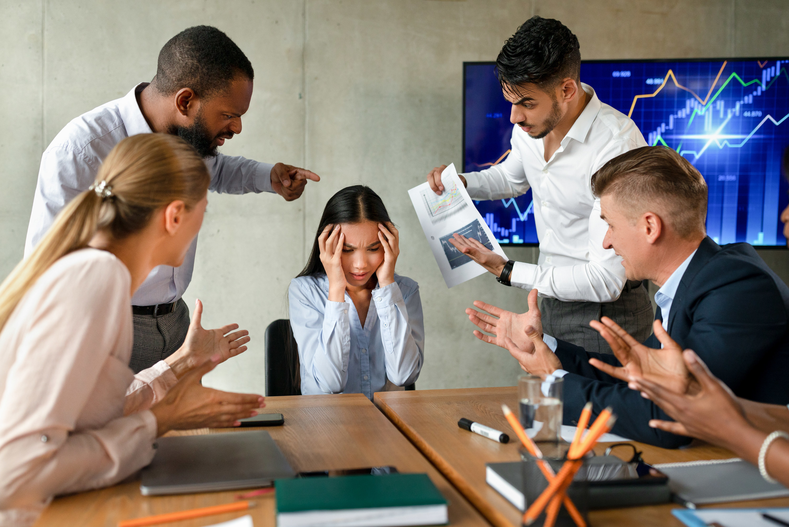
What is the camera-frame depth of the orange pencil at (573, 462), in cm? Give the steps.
Edges: (610, 407), (525, 525)
Physical span parallel to the image plane ≈ 21.3 cm
Span in the image = √((610 - 525)² + (525 - 407)²) = 145 px
Focal length ≈ 610 px
Distance = focal length · physical span / span in the image = 610 · 21.3 / 145 = 89.6 cm
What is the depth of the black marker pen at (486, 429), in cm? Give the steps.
Edges: (458, 421), (509, 440)
Physical span parallel to the image plane ≈ 12.6 cm
Span in the image = √((509 - 458)² + (440 - 421)²) = 54 px
Distance = focal length · physical span / span in the image = 610 · 12.6 / 54 = 142.3 cm
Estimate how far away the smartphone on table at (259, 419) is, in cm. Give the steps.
Edges: (239, 420), (283, 419)
Physical span parallel to the image plane ≈ 11.2 cm
Span in the image = √((283 - 239)² + (420 - 419)²) = 44 px
Distance = focal length · physical span / span in the image = 610 · 11.2 / 44 = 155.3 cm
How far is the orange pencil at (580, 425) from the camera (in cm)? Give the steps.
Edges: (590, 401), (572, 455)
Physical span parallel to the image plane ≈ 9.0 cm
Span in the image = √((590 - 572)² + (455 - 401)²) = 57 px
Distance = focal length · physical span / span in the image = 610 · 9.0 / 57 = 96.3 cm
